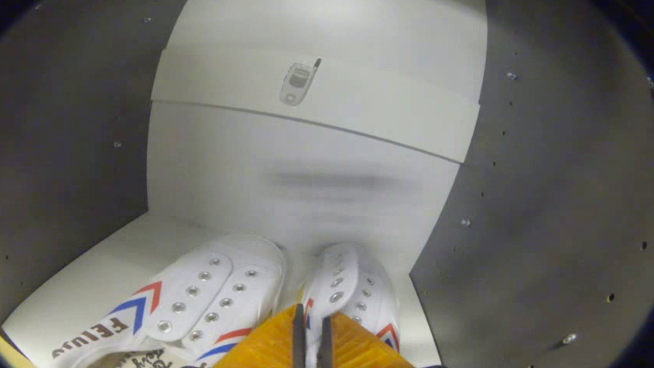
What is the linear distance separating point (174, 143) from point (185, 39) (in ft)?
0.453

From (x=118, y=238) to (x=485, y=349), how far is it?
341 millimetres

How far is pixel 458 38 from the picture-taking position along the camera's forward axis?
0.629 feet

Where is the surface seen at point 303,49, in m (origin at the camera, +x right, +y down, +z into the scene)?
(-0.020, -0.145, 0.205)

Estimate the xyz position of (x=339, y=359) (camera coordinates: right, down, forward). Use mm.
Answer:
(6, 82, 80)

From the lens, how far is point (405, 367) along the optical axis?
0.232 feet

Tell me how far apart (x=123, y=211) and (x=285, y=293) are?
0.210 metres

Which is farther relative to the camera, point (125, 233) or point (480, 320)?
point (125, 233)

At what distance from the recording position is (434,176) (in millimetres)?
231

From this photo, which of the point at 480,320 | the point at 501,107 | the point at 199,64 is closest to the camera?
the point at 480,320

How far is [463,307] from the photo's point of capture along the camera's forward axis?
0.145m

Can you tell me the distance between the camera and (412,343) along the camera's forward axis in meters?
0.159

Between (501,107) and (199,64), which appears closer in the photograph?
(501,107)

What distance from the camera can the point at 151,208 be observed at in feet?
0.859

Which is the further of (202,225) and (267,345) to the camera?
(202,225)

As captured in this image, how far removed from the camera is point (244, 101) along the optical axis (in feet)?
0.723

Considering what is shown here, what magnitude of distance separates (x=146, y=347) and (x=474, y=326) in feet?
0.687

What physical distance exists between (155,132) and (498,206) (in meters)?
0.333

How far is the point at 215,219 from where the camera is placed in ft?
0.848

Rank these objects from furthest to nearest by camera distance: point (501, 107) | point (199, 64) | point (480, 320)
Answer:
1. point (199, 64)
2. point (501, 107)
3. point (480, 320)

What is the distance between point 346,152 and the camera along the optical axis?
23.0 cm

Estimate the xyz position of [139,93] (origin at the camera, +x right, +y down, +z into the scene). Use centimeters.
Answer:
(-19.5, -11.8, 19.9)

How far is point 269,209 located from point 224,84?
0.152m
